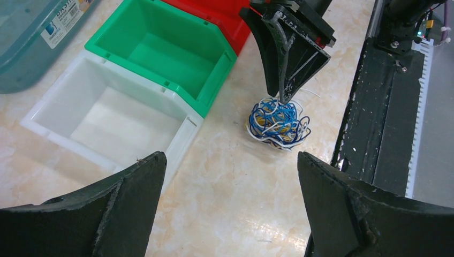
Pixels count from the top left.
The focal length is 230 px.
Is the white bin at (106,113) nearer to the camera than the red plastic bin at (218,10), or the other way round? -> The white bin
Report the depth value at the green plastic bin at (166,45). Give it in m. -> About 0.404 metres
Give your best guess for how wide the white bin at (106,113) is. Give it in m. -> About 0.118 metres
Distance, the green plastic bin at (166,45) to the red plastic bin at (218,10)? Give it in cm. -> About 12.5 centimetres
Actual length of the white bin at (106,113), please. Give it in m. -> About 0.184 metres
